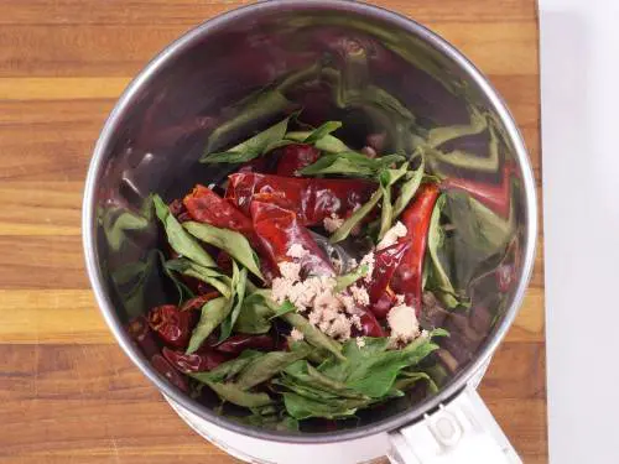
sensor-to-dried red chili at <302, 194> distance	416 millimeters.
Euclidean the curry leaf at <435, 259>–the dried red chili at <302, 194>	43 millimeters.
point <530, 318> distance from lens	435 millimeters.
